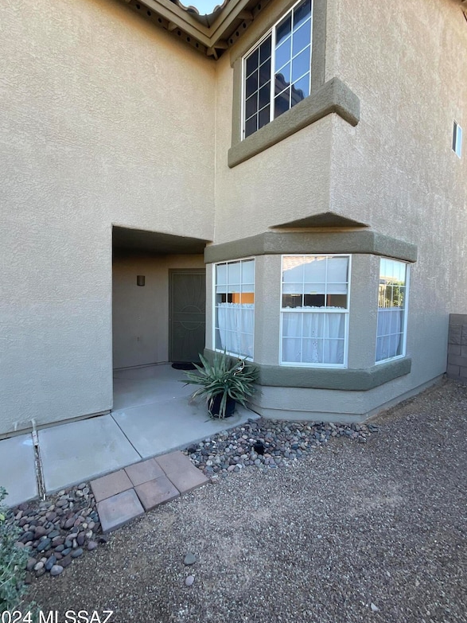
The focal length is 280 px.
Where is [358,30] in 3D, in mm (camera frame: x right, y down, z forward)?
(1968, -4440, 4443)

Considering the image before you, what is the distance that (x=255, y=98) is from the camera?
5509 mm

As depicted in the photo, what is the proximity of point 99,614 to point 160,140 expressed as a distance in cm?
650

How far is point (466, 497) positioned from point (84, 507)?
172 inches

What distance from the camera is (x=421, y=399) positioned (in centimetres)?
648

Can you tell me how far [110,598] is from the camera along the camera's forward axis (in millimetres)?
2155

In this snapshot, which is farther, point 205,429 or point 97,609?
point 205,429

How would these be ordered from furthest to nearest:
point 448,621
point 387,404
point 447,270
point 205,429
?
point 447,270
point 387,404
point 205,429
point 448,621

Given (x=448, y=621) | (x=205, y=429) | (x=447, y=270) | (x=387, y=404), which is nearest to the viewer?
(x=448, y=621)

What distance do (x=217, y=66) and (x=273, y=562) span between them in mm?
8555

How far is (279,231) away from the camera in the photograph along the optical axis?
16.3 feet

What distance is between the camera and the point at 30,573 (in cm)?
233

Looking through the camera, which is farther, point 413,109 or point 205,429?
point 413,109

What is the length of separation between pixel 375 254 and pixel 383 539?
4.03 m

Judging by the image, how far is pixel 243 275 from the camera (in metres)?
5.70

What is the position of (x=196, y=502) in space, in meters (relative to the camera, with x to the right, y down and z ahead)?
(-0.42, 2.14, 3.16)

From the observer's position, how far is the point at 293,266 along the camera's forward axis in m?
5.09

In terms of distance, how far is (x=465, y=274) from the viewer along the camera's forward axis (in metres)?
8.45

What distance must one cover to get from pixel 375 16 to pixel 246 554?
7840 millimetres

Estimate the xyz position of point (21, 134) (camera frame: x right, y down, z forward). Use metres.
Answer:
(-3.18, -2.65, 4.15)

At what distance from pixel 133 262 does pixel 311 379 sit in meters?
5.99

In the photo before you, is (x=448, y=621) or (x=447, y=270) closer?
(x=448, y=621)

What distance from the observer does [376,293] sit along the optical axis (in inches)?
199
